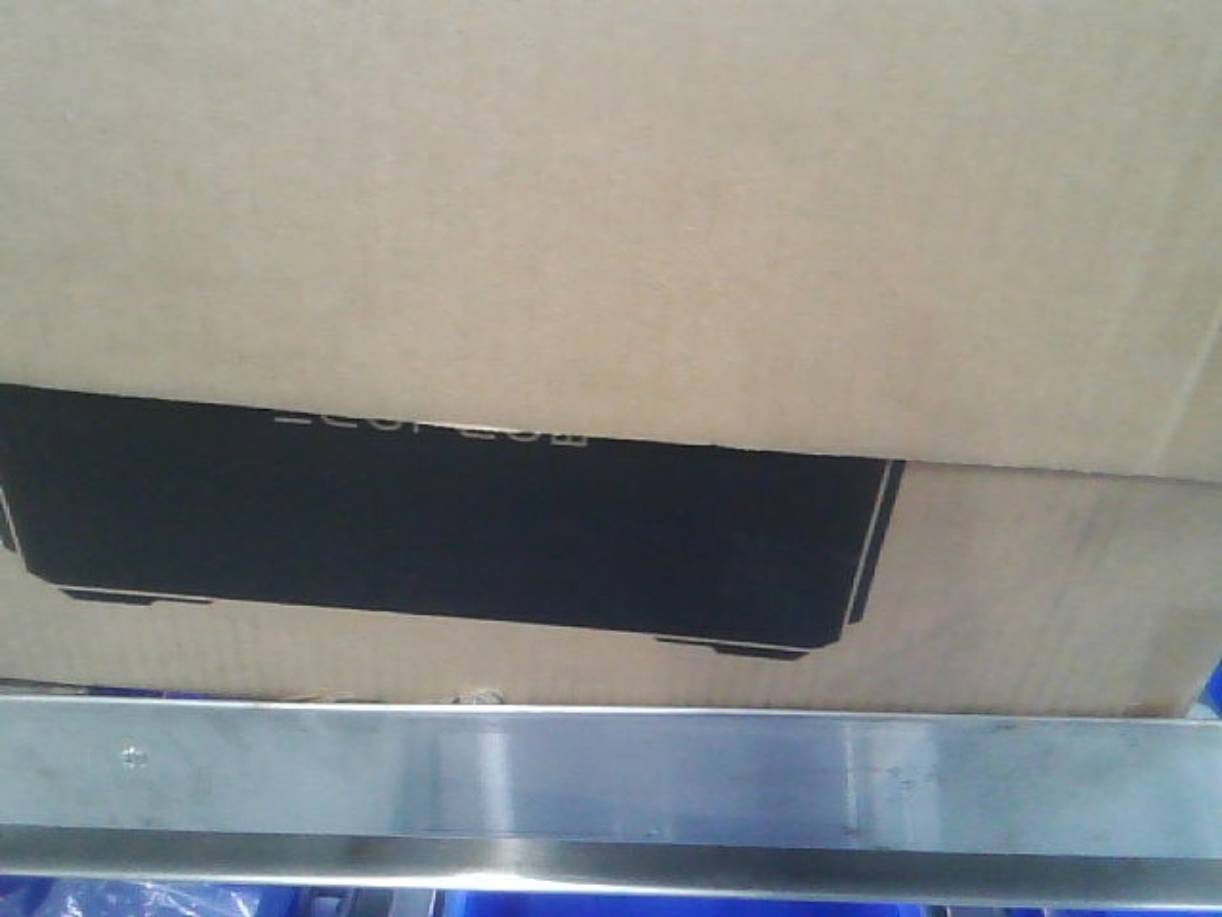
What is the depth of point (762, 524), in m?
0.262
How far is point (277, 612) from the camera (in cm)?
28.7
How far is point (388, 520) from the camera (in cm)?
26.7
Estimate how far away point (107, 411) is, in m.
0.252
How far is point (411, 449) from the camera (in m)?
0.255
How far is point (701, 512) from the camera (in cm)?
26.1
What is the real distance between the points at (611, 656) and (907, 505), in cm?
10.0
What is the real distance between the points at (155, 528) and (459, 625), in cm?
9.2
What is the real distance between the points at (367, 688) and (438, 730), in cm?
2.6
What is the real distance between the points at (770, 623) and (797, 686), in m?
0.028
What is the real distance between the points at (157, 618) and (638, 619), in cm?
14.9
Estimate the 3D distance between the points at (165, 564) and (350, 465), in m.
0.071
